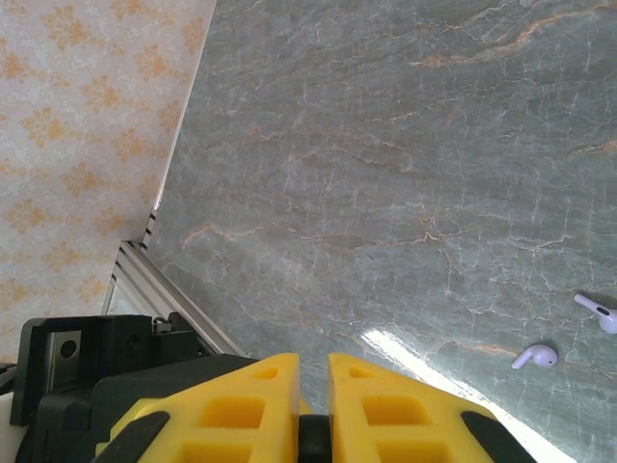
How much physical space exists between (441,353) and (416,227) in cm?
11.5

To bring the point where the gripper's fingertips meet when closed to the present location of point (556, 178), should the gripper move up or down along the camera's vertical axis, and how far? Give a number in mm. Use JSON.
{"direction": "up", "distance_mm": 73}

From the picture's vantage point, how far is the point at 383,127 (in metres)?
0.379

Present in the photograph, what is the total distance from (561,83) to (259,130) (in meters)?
0.331

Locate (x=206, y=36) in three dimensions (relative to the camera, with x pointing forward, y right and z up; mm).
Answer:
(575, -162, 295)

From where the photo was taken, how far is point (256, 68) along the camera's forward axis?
0.500 meters

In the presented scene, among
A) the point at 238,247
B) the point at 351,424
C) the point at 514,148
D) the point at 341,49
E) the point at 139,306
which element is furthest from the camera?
the point at 139,306

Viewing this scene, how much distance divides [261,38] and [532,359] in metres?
0.475

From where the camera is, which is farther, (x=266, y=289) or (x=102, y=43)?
(x=102, y=43)

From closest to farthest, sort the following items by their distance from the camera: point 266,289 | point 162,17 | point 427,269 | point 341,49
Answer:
1. point 427,269
2. point 341,49
3. point 266,289
4. point 162,17

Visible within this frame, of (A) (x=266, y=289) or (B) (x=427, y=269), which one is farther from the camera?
(A) (x=266, y=289)

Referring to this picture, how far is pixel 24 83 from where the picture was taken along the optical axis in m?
0.510

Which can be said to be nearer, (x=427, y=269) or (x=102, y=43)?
(x=427, y=269)

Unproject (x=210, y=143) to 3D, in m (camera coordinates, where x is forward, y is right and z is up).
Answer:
(0.555, -0.150, 0.125)

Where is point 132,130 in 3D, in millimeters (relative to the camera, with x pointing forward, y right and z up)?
(638, -306, 166)

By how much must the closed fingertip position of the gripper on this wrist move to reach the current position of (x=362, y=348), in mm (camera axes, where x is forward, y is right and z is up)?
(288, 51, -87)

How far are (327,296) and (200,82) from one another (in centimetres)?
39.2

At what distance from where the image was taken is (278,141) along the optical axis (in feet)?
1.541

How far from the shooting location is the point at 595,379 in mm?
265

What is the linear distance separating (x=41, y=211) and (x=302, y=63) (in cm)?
47.3

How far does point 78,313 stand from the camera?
0.711 metres

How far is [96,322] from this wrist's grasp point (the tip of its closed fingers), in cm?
9.6

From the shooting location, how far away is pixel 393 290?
0.364 meters

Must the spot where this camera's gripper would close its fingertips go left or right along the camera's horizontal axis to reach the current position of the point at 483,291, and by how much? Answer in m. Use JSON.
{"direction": "right", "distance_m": 0.143}

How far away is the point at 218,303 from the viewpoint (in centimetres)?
52.7

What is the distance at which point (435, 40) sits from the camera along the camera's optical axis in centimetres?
35.0

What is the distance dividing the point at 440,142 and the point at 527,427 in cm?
24.5
